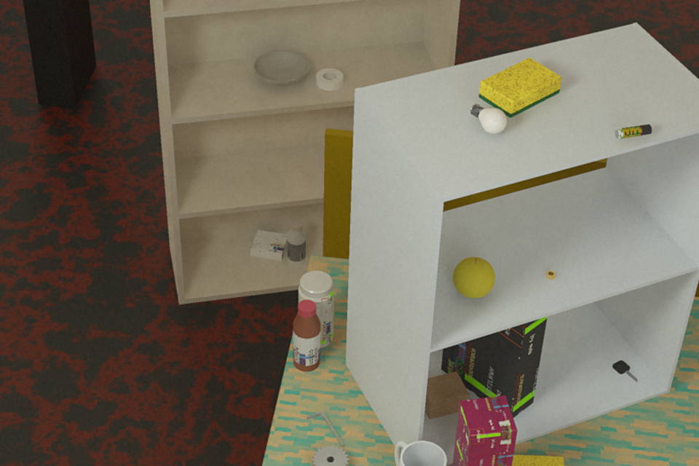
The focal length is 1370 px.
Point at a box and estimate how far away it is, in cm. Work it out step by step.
Location: (444, 395)
Edges: (440, 375), (449, 414)
Apparent span = √((449 − 440)² + (414 − 375)²) = 40 px
Real span ≈ 6.6 cm
Distance = focal length × real span / apparent span = 1370 × 6.6 / 40 = 226.1 cm
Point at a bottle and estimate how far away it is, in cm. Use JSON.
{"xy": [306, 337], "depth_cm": 228.6}
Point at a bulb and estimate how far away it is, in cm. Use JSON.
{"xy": [490, 118], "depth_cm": 188.4}
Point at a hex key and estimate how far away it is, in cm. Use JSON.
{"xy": [328, 424], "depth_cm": 224.7}
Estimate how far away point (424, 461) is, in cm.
211.1
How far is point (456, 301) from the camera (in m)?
2.060
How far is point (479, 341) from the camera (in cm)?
222.1
